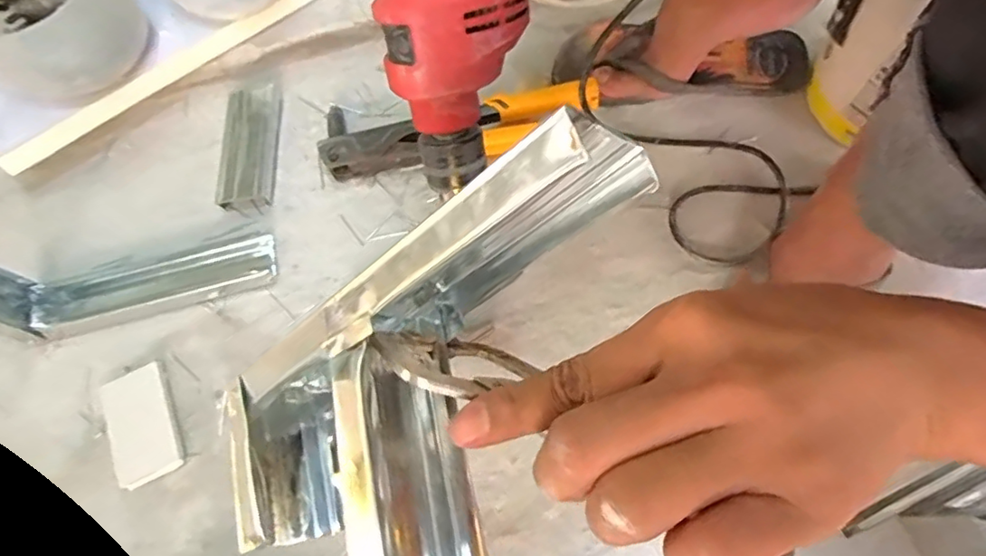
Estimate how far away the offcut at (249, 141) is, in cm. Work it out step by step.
Edges: (259, 86), (244, 215)
Actual size ≈ 13.5 cm
Apparent size = √((259 - 244)² + (215 - 86)²) = 130 px
Focal length ≈ 580 px
Depth = focal length × actual size / apparent size = 580 × 13.5 / 130 = 60.2 cm
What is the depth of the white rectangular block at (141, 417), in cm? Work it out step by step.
Edges: (127, 372), (153, 480)
Actual size ≈ 9.6 cm
Apparent size = √((153 - 127)² + (480 - 372)²) = 111 px
Depth = focal length × actual size / apparent size = 580 × 9.6 / 111 = 50.2 cm
